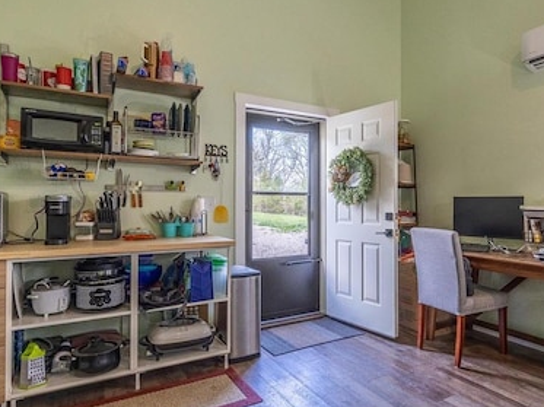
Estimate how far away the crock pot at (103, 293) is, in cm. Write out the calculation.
Edges: (73, 297), (126, 291)
Physical size ≈ 31.3 cm
Size in pixels = √((126 − 73)² + (297 − 291)²) = 53 px
Focal length ≈ 400 px
Depth = focal length × physical size ÷ size in pixels = 400 × 31.3 ÷ 53 = 236.2 cm
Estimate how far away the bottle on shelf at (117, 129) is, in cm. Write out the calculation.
Edges: (116, 110), (116, 154)
Physical size ≈ 28.8 cm
Size in pixels = 154 − 110 = 44 px
Depth = focal length × physical size ÷ size in pixels = 400 × 28.8 ÷ 44 = 261.8 cm
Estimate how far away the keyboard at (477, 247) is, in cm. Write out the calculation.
Edges: (460, 246), (490, 247)
Physical size ≈ 24.0 cm
Size in pixels = √((490 − 460)² + (247 − 246)²) = 30 px
Depth = focal length × physical size ÷ size in pixels = 400 × 24.0 ÷ 30 = 320.0 cm
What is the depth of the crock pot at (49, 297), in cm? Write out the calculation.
Edges: (26, 297), (71, 297)
Physical size ≈ 25.0 cm
Size in pixels = 71 − 26 = 45 px
Depth = focal length × physical size ÷ size in pixels = 400 × 25.0 ÷ 45 = 222.2 cm
